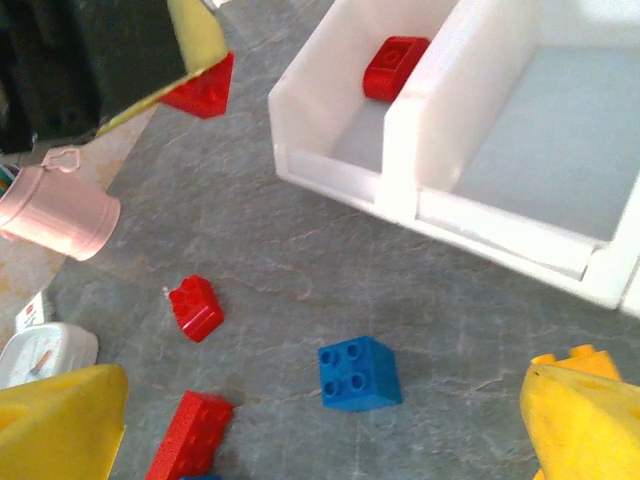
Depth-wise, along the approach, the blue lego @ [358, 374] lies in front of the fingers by 8.0 cm.
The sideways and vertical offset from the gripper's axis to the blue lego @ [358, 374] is 1.7 cm right and 7.8 cm down.
